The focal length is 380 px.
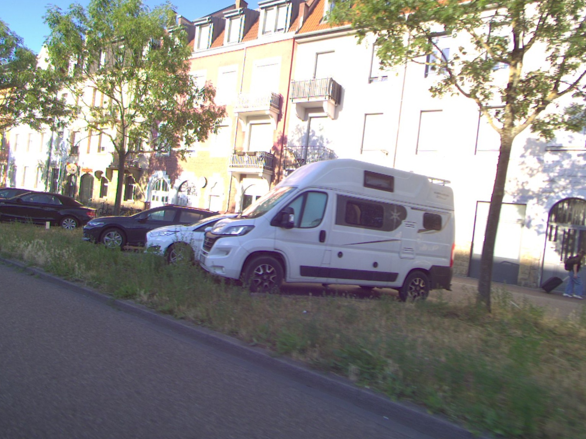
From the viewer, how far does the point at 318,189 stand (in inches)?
280

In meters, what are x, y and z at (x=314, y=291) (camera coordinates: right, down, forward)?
(0.48, 1.51, 8.18)

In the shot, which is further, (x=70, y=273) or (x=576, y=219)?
(x=576, y=219)

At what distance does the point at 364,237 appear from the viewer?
7423 mm

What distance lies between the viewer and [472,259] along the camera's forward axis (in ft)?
49.8

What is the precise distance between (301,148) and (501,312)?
14.6 m

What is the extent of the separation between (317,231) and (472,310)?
3.09m

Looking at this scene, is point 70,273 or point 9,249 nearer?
point 70,273

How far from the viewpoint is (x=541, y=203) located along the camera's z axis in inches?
541

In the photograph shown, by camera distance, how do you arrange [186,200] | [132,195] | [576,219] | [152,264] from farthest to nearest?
[132,195] > [186,200] > [576,219] > [152,264]

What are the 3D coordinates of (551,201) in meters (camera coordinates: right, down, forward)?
(9.54, -0.64, 13.57)

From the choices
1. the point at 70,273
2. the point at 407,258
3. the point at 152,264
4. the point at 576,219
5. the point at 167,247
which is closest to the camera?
the point at 152,264

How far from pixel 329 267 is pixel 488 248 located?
3.03 metres

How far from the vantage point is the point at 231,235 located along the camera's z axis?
6.68 m

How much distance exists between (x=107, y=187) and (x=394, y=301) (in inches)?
1142

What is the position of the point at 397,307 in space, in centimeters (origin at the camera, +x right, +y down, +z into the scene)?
(189, 154, 676)

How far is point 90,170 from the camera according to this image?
31.1 m

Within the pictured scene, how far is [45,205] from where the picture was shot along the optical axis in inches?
590

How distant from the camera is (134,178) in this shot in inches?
1093

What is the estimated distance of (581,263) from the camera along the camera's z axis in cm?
1295

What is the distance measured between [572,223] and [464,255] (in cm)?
384

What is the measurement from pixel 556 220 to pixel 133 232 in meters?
14.4

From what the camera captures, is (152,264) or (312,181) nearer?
(152,264)
